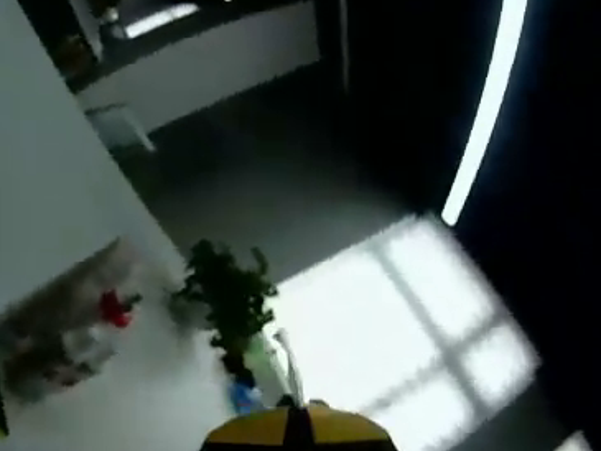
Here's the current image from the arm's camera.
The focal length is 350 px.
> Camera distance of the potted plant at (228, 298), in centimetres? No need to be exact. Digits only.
105
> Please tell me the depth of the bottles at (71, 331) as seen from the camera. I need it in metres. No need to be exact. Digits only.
0.25
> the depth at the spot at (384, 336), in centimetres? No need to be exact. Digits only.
248
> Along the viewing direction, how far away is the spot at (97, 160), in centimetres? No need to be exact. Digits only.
95
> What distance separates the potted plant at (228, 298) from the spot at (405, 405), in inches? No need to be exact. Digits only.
72
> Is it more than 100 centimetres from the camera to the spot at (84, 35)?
Yes
